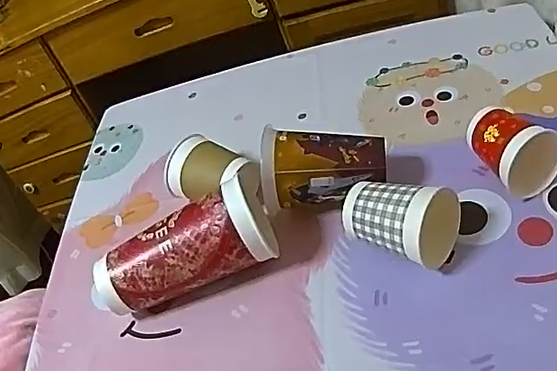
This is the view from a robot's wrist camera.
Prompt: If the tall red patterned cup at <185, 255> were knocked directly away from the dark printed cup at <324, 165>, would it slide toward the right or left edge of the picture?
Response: left

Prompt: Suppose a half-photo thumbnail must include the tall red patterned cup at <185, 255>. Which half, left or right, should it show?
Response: left

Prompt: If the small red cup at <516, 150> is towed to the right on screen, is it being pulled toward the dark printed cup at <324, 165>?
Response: no

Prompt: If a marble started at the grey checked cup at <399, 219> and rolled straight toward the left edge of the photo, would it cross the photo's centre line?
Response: yes

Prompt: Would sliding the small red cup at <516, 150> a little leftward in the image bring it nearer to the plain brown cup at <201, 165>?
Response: yes

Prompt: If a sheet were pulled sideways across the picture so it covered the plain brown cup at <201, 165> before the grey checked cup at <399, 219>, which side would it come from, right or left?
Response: left

